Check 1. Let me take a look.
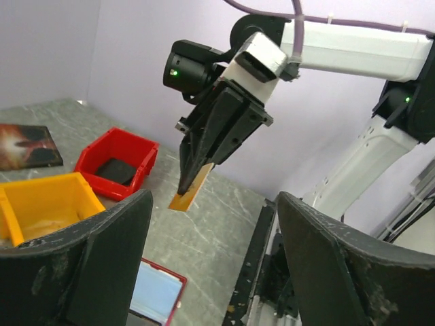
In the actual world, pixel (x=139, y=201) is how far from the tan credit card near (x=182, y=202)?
About 16.5 cm
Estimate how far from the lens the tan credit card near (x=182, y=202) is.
About 29.0 cm
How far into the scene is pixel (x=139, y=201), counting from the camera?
About 12.7 cm
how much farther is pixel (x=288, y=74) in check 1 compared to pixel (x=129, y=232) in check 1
About 14.7 cm
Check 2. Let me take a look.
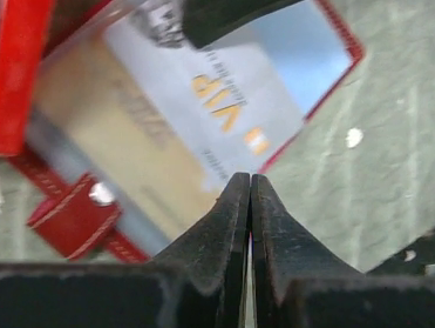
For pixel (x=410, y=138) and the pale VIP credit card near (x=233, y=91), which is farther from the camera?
Pixel (x=410, y=138)
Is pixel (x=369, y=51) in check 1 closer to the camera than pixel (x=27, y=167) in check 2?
No
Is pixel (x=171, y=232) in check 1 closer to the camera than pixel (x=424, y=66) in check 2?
No
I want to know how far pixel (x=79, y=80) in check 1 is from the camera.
About 84.6 cm
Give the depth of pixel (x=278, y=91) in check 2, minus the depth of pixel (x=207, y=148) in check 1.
-7.7 cm
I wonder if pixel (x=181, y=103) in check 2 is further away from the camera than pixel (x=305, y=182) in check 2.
No
